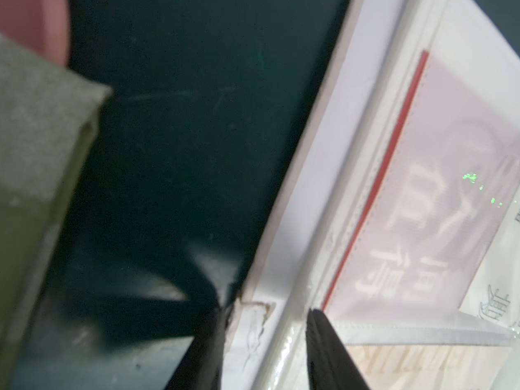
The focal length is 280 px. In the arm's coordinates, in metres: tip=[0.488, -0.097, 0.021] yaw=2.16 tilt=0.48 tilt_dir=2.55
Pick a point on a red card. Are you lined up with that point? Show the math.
Red card: pixel (445, 187)
Spot straight below the gripper: (266, 326)
Error right in the image ≈ 0.079 m
Error up in the image ≈ 0.037 m
Image right, in the arm's axes = (cos(yaw), sin(yaw)) = (cos(2.16), sin(2.16)) = (-0.556, 0.831)
Image up, in the arm's axes = (-sin(yaw), cos(yaw)) = (-0.831, -0.556)
Move = error right × image right + error up × image up = 0.079 × (-0.556, 0.831) + 0.037 × (-0.831, -0.556) = (-0.075, 0.045) m
Target = tip + move = (0.488, -0.097) + (-0.075, 0.045) = (0.413, -0.052) m
Distance to move = √((-0.075)² + 0.045²) = 0.087 m
Lined up (within 0.02 m)? 0.087 ≥ 0.02, so no
